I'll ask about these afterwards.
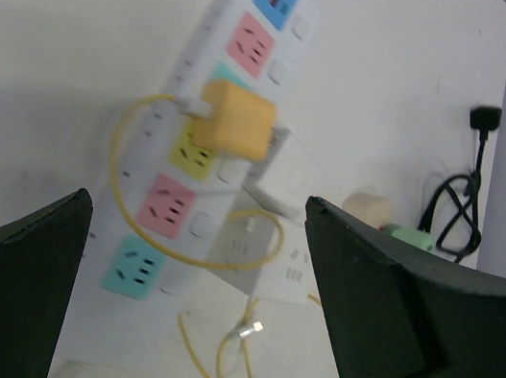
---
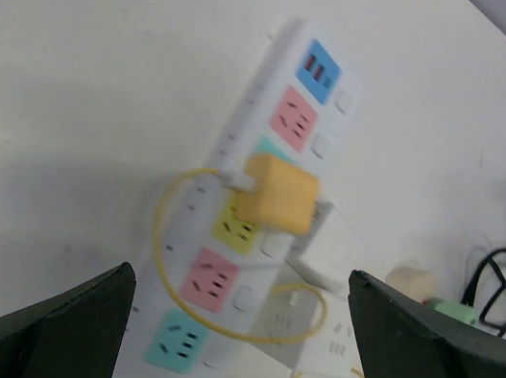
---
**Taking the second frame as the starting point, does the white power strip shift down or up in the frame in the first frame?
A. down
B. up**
B. up

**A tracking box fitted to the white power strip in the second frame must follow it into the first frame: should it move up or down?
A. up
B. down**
A. up

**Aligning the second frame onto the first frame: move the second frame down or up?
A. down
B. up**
B. up

